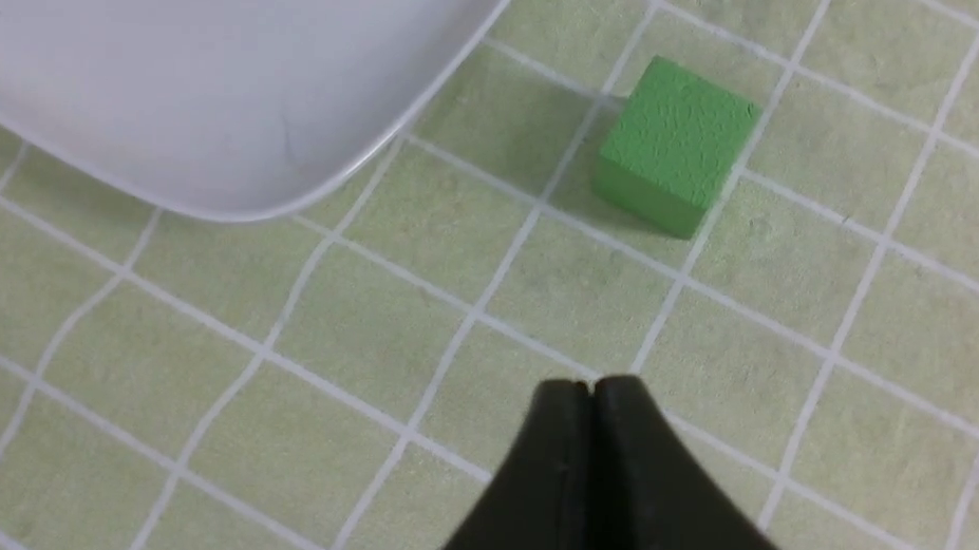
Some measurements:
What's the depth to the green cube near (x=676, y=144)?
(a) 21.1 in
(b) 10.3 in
(b)
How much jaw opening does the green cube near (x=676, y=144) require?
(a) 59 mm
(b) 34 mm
(b)
